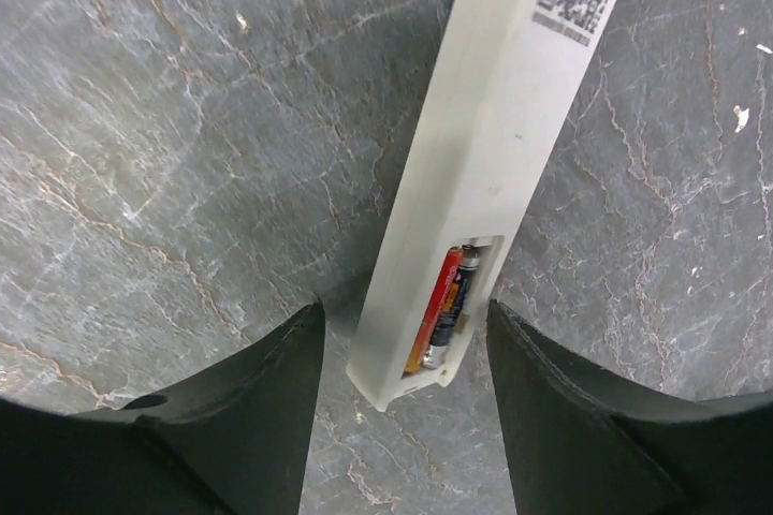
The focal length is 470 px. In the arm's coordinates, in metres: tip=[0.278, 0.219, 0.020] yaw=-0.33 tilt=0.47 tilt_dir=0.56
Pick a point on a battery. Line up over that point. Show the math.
Battery: at (435, 354)
Spot straight below the gripper: (404, 312)
Gap right in the picture ≈ 0.006 m
Gap up in the picture ≈ -0.008 m
Picture right, in the arm's axes = (cos(yaw), sin(yaw)) = (cos(-0.33), sin(-0.33)) = (0.946, -0.324)
Picture up, in the arm's axes = (-sin(yaw), cos(yaw)) = (0.324, 0.946)
Move = gap right * picture right + gap up * picture up = 0.006 * (0.946, -0.324) + (-0.008) * (0.324, 0.946) = (0.003, -0.010) m
New position = tip + move = (0.278, 0.219) + (0.003, -0.010) = (0.281, 0.209) m
Length of the move = sqrt(0.003^2 + (-0.010)^2) = 0.010 m
Lined up already (within 0.02 m)? 0.010 < 0.02, so yes
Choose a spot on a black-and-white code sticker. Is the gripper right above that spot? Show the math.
Black-and-white code sticker: at (570, 24)
Spot straight below the gripper: (404, 312)
Gap right in the picture ≈ 0.033 m
Gap up in the picture ≈ 0.084 m
Picture right, in the arm's axes = (cos(yaw), sin(yaw)) = (cos(-0.33), sin(-0.33)) = (0.946, -0.324)
Picture up, in the arm's axes = (-sin(yaw), cos(yaw)) = (0.324, 0.946)
Move = gap right * picture right + gap up * picture up = 0.033 * (0.946, -0.324) + 0.084 * (0.324, 0.946) = (0.058, 0.069) m
New position = tip + move = (0.278, 0.219) + (0.058, 0.069) = (0.336, 0.288) m
Length of the move = sqrt(0.058^2 + 0.069^2) = 0.090 m
Lined up (within 0.02 m)? 0.090 >= 0.02, so no
